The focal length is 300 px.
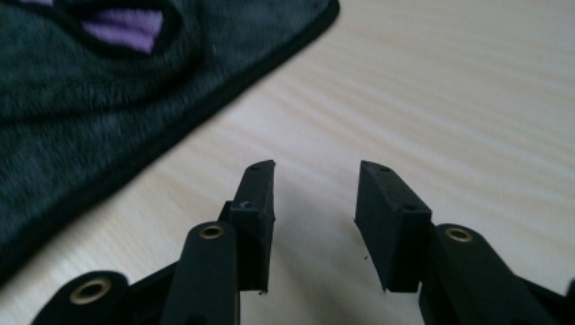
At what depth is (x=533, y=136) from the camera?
13.5cm

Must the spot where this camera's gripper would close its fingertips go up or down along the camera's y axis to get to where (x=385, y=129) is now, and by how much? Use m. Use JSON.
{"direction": "up", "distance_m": 0.022}

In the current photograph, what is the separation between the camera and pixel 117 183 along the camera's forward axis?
0.13 metres

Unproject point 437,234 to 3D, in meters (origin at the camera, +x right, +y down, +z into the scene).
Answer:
(0.034, 0.016, 0.066)

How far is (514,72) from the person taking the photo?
0.16m

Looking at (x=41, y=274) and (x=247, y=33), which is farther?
(x=247, y=33)

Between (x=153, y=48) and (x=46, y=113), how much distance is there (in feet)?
0.21

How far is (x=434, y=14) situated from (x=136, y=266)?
217 mm

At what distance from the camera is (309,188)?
125 mm

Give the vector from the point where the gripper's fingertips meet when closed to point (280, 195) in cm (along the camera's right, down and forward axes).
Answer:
(-1.2, 0.7, 1.1)

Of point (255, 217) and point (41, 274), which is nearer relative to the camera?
point (255, 217)

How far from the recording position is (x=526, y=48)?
0.17 m

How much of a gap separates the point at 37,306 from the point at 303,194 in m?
0.10

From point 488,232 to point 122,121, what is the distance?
16.8cm

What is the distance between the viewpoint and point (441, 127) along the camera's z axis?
0.457 ft

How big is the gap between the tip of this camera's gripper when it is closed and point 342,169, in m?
0.02

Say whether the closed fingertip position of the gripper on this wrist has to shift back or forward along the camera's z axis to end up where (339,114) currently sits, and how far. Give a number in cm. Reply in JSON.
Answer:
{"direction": "forward", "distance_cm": 3.3}

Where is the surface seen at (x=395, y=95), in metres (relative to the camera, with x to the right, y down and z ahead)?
(0.056, -0.034, 0.151)

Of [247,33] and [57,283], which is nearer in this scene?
[57,283]

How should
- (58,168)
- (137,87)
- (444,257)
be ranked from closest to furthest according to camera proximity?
(444,257) → (58,168) → (137,87)

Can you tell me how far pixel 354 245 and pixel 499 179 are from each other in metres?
0.07

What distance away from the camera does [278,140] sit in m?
0.14

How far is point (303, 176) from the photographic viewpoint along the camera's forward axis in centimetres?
12.8

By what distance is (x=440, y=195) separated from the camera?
0.12 m

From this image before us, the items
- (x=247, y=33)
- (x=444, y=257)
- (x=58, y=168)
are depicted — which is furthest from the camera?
(x=247, y=33)

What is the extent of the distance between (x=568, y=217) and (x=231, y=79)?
0.16 meters

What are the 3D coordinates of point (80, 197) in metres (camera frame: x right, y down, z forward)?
(-0.087, 0.015, 0.123)
